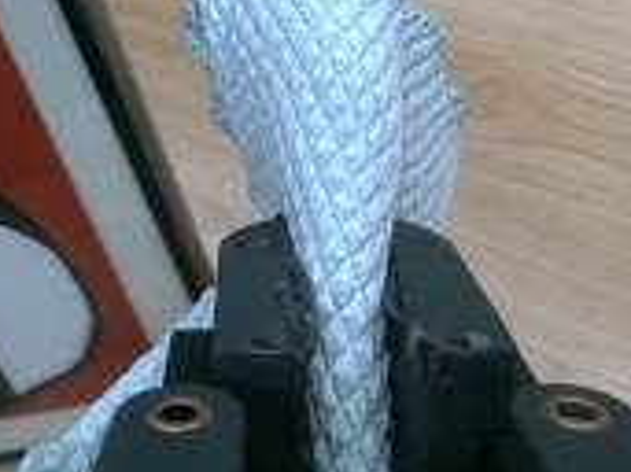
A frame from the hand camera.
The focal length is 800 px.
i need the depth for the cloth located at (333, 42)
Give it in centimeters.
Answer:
10.1 centimeters
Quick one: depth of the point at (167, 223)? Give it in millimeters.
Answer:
135 millimeters
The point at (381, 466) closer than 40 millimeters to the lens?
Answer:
no
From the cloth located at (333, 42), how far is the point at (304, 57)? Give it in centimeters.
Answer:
0.4 centimeters
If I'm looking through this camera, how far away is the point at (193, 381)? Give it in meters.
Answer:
0.083 meters
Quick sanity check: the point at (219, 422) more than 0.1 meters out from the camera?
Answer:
no
